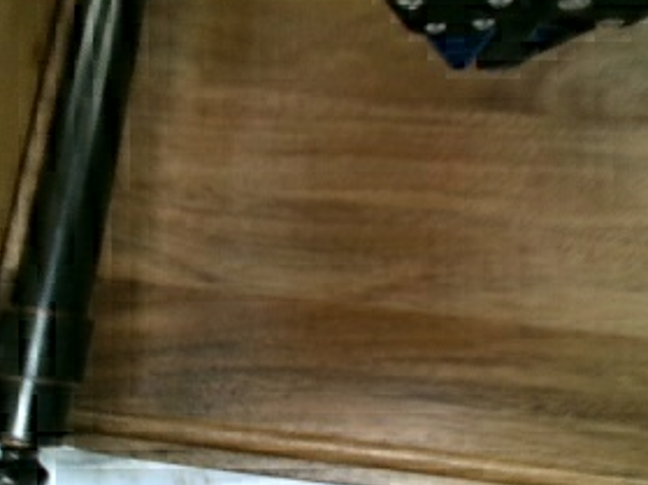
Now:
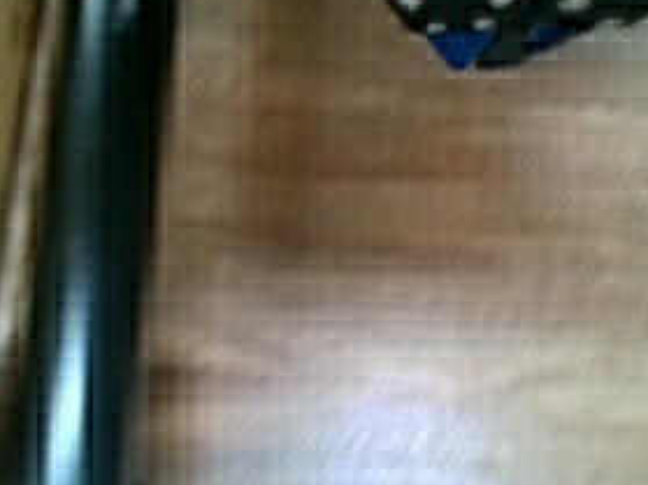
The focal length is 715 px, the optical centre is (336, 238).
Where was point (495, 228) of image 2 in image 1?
[358, 186]
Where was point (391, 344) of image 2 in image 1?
[285, 264]
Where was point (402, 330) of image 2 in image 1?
[293, 255]
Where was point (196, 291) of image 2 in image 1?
[150, 230]
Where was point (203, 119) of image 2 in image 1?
[157, 114]
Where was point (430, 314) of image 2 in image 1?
[312, 244]
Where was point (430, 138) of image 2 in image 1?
[315, 126]
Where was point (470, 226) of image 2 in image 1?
[340, 185]
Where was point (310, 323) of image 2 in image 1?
[229, 251]
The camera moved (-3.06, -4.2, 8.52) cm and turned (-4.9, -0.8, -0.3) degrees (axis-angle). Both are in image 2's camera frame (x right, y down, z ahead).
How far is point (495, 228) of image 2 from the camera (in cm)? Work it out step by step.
Same point in image 1: (358, 186)
Lens distortion: small
Corrected for the turn = (358, 186) rotated by (4.9, 0.8, 0.3) degrees = (369, 124)
Parallax in x = 369 - 495 = -126 px
Pixels from centre = 369 - 336 = 33 px
Depth = (focal length * move right - pixels from centre * move ahead) / parallax = (715 * (-3.06) - 33 * 8.52) / (-126) = (-2187.9 - 281.16) / (-126) = -2469.06 / (-126) = 19.6 cm
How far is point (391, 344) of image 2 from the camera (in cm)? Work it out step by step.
Same point in image 1: (285, 264)
Lens distortion: small
Corrected for the turn = (285, 264) rotated by (4.9, 0.8, 0.3) degrees = (295, 203)
Parallax in y = 203 - 344 = -141 px
Pixels from centre = 203 - 238 = -35 px
Depth = (focal length * move down - pixels from centre * move ahead) / parallax = (715 * (-4.2) - (-35) * 8.52) / (-141) = (-3003 - (-298.2)) / (-141) = -2704.8 / (-141) = 19.2 cm
